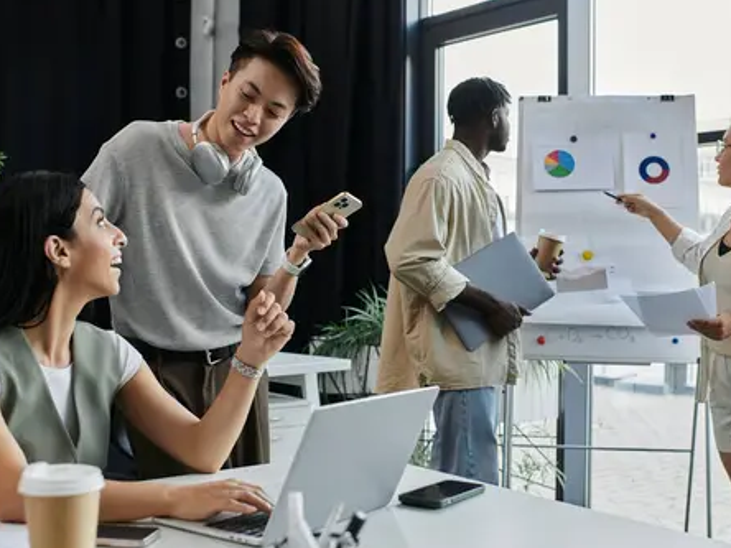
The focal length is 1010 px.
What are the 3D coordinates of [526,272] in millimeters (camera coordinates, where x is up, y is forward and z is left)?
(5, 2734, -434)

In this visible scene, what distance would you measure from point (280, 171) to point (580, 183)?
168 cm

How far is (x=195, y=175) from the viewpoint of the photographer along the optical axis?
6.61 ft

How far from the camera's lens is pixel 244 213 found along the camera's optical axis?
206 centimetres

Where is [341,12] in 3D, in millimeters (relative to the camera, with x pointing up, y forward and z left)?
(1098, 4250, 100)

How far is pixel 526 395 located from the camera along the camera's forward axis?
3664 millimetres

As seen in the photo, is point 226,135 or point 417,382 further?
point 417,382

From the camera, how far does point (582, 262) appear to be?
3098mm

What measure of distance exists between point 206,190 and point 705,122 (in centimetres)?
197

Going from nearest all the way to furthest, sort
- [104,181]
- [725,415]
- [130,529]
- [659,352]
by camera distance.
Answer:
[130,529] → [104,181] → [725,415] → [659,352]

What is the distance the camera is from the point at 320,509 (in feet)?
4.14

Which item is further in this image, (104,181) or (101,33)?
(101,33)

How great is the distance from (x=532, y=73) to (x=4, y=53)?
205 cm

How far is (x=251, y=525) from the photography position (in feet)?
4.28

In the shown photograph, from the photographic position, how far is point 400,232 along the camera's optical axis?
274 cm

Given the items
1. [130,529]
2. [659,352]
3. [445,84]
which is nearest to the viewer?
[130,529]

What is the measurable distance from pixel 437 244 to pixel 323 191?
167 cm

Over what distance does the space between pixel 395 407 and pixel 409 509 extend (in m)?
0.20

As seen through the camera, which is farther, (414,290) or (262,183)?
(414,290)

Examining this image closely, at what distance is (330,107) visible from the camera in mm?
4253

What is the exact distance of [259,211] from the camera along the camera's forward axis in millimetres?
2096

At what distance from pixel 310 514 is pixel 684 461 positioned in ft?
8.19

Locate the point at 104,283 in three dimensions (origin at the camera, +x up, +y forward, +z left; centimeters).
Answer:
(-2, 166, 42)
